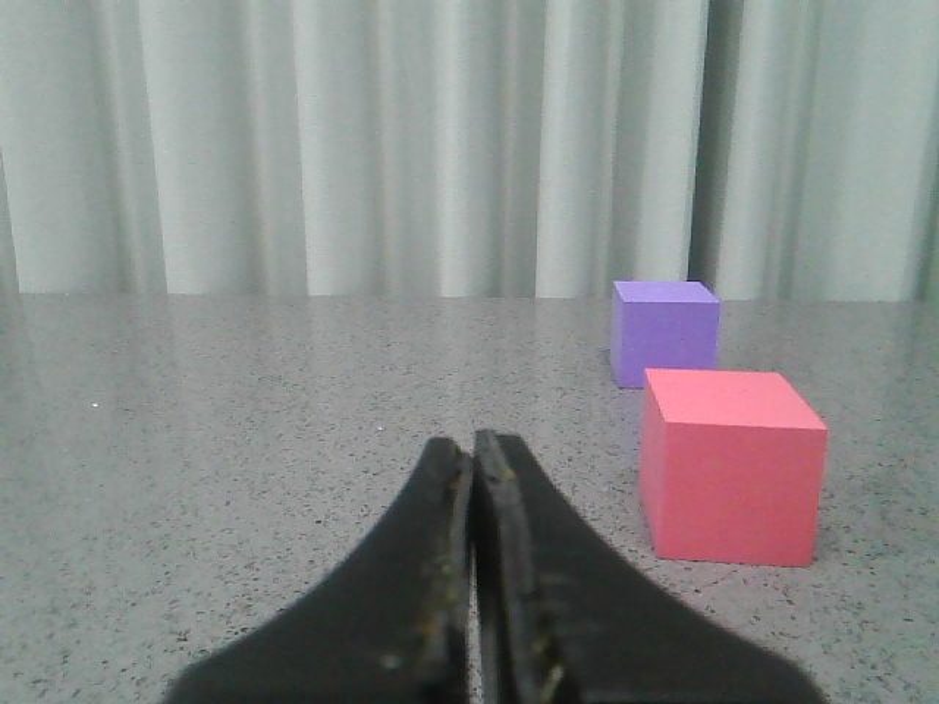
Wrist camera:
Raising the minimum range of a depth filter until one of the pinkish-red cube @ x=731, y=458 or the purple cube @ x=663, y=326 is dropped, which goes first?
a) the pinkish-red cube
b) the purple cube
a
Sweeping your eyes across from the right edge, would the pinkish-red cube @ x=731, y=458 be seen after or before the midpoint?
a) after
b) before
b
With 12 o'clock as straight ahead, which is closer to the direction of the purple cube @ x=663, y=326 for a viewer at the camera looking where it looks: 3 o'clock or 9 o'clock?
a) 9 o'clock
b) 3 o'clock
b
